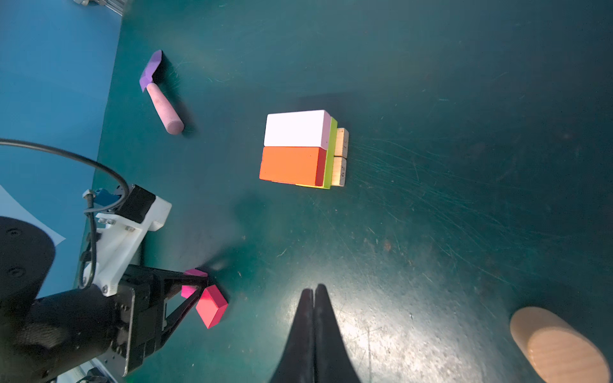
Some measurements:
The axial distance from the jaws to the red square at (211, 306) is 10.1 cm.
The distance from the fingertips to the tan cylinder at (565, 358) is 13.9 cm.
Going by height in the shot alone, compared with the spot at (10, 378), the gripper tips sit higher.
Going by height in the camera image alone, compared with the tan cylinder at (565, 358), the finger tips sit higher.
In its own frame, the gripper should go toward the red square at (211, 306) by 11.1 cm to the left and 15.5 cm down.
